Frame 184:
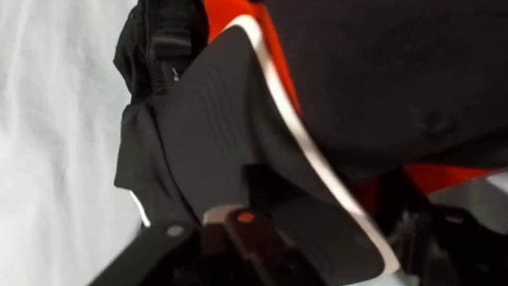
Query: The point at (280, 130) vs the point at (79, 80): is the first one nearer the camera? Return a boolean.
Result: True
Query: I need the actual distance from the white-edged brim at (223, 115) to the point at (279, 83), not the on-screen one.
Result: 2.5 centimeters.
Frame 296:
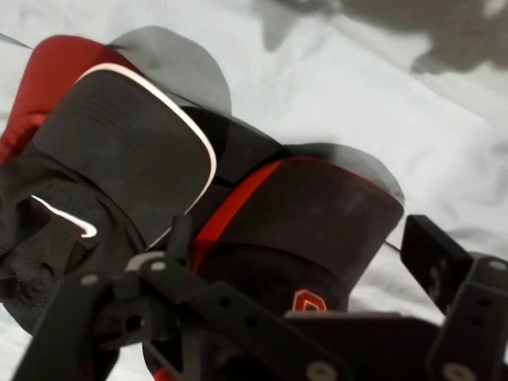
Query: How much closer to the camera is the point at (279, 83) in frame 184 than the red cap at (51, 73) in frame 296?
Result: 14.4 centimeters.
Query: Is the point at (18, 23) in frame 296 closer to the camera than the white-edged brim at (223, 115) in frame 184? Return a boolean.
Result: False
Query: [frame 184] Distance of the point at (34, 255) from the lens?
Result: 38.1 centimeters.
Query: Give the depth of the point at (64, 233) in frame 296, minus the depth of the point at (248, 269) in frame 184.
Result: 19.3 centimeters.
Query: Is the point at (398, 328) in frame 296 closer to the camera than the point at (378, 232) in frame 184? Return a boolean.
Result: True
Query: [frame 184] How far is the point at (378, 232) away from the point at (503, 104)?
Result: 5.4 centimeters.
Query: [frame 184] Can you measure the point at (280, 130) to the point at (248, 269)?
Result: 6.6 centimeters.
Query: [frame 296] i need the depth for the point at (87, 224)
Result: 25.4 centimeters.
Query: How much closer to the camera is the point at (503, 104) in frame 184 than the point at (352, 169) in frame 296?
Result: 16.7 centimeters.
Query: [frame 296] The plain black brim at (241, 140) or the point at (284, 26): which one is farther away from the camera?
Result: The plain black brim at (241, 140).
